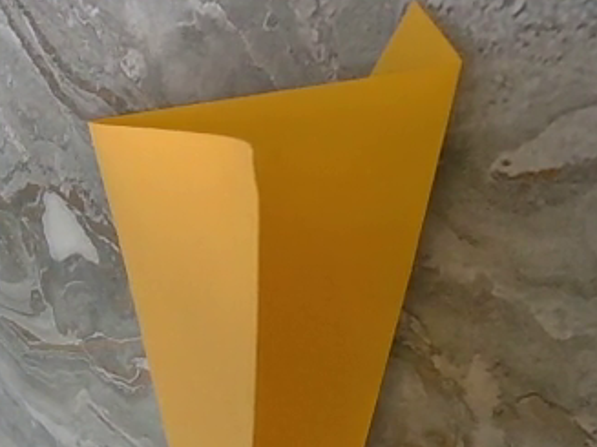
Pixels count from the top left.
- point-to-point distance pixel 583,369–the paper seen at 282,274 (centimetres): 4.1
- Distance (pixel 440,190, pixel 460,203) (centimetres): 0.3
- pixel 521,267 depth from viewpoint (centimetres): 9.4
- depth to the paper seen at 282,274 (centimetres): 9.9
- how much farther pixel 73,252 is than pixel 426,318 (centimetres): 6.0
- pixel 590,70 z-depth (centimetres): 8.2
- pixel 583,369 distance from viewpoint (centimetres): 9.3
